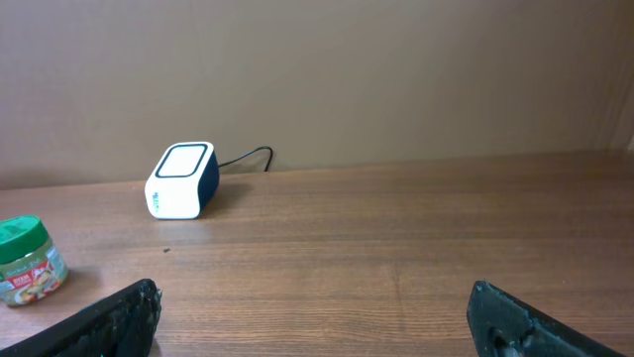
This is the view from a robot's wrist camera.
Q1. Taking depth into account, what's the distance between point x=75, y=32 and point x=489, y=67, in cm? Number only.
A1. 72.4

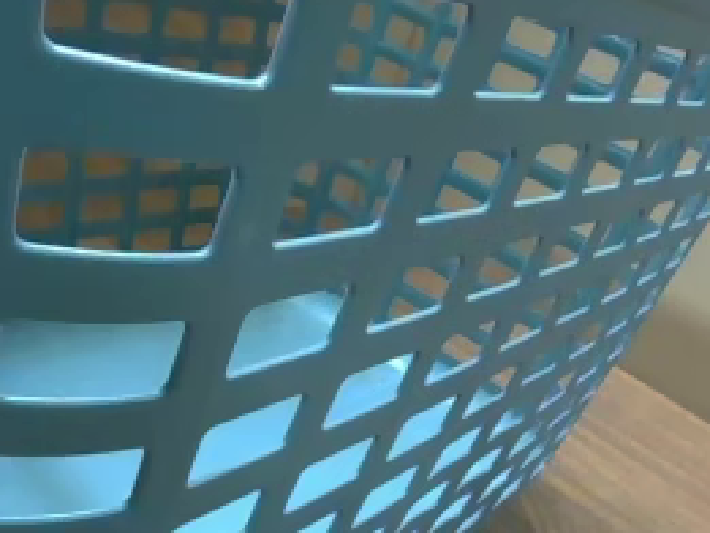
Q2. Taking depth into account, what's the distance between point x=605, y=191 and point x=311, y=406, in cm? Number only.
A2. 10.0

